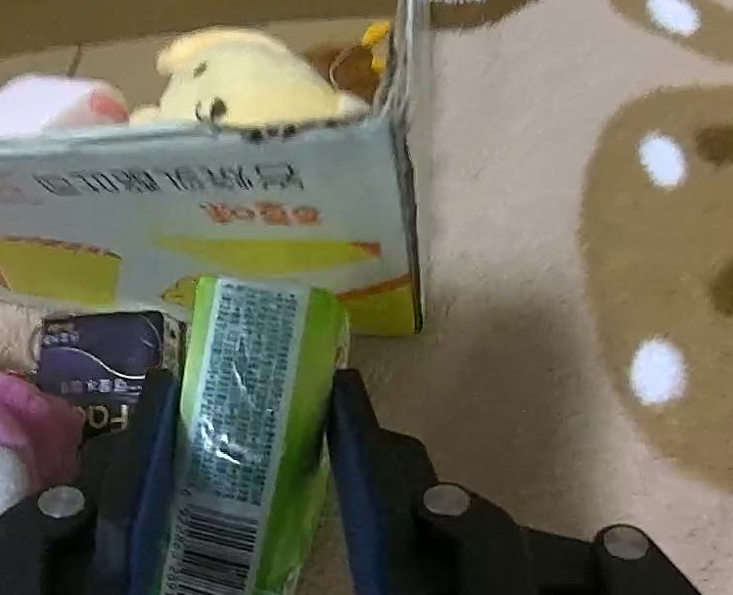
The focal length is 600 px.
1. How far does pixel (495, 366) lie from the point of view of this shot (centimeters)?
18 cm
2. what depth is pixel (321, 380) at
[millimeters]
110 mm
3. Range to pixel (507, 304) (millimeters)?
189 mm
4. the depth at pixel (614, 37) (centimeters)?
22 cm
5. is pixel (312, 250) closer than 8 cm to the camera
no
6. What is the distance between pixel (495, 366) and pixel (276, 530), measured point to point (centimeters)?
10 cm
